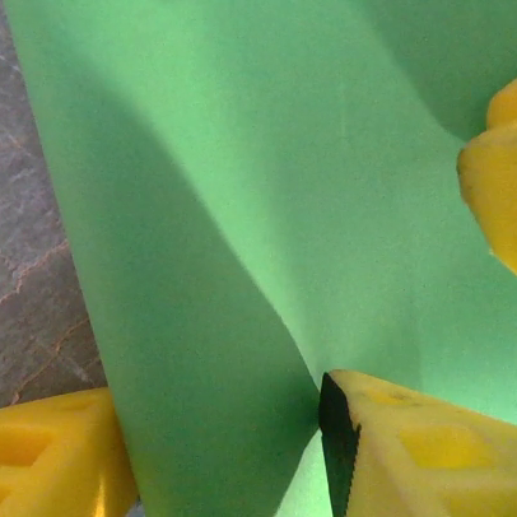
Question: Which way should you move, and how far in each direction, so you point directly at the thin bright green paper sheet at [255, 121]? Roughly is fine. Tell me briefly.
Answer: Jog 1 cm to the right and 5 cm up.

